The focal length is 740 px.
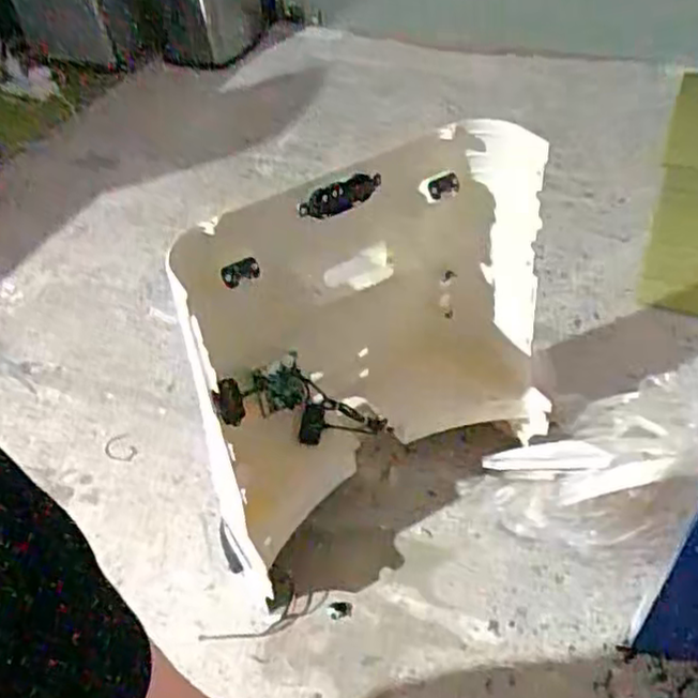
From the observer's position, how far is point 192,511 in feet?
3.740

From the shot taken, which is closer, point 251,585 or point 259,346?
point 259,346

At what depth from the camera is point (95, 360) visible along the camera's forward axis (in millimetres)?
1326

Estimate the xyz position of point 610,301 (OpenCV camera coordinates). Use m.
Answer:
(0.466, -0.085, 1.322)

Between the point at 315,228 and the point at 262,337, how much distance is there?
0.168 metres

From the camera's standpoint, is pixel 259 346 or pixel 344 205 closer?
pixel 344 205

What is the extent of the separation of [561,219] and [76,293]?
98.0 cm

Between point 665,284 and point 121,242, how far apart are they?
107.8 centimetres

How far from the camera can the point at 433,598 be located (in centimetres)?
100.6

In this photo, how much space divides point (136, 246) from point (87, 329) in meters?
0.243

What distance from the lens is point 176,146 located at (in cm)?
163.3

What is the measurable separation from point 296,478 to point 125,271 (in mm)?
685

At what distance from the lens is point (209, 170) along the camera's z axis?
5.152ft

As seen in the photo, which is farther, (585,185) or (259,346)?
(585,185)

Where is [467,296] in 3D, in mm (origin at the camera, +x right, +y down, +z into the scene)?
(161, -72, 1006)

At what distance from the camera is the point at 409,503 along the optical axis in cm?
110.4

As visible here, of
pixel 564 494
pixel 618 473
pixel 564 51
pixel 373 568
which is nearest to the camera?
pixel 618 473

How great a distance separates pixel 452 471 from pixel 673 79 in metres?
1.022

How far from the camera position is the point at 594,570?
3.274ft

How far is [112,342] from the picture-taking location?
1.339 meters

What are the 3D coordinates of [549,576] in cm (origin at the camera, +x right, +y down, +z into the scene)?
(27.1, 30.7, 100.6)

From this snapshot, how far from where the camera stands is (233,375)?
36.16 inches

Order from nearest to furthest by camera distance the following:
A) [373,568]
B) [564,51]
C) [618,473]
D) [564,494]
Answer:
[618,473] → [564,494] → [373,568] → [564,51]
